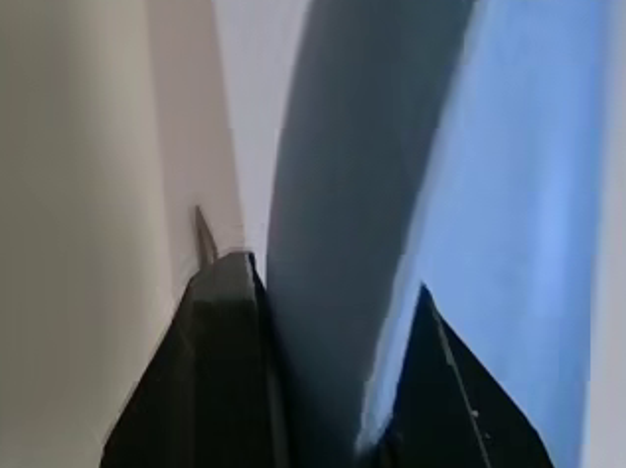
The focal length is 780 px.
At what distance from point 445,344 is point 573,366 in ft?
0.605

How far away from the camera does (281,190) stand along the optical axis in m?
0.073

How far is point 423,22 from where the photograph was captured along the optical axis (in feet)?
0.208

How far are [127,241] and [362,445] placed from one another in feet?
1.205

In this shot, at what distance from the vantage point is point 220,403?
2.44 inches

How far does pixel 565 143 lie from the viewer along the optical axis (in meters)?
0.213

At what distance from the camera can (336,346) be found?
2.57 inches

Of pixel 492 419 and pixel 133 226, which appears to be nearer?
pixel 492 419

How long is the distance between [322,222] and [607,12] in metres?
0.167

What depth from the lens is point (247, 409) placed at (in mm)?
62

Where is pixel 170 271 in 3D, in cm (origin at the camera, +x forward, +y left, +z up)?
(47.8, 8.9, -2.3)

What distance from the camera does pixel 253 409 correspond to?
2.43 inches

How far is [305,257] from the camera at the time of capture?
0.069m

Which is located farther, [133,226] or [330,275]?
[133,226]

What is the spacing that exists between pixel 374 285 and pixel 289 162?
0.61 inches

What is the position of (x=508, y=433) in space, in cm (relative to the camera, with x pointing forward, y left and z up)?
(6.4, -1.5, -1.6)
